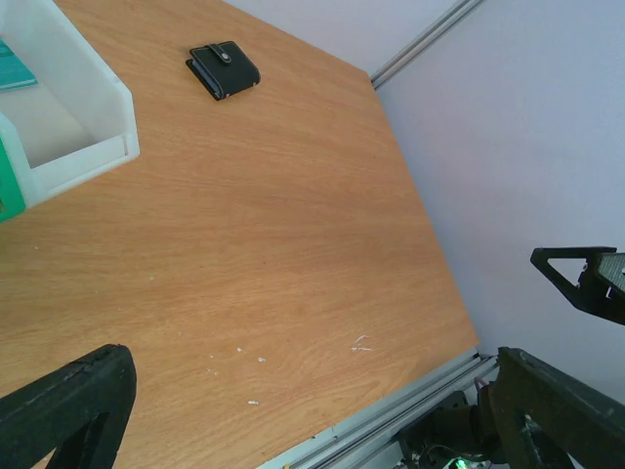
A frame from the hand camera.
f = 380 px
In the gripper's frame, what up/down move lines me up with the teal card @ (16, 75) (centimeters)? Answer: Up 4.8 cm.
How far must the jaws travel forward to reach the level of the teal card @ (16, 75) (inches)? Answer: 12.3 in.
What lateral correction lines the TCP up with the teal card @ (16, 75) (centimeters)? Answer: Left 28.4 cm.
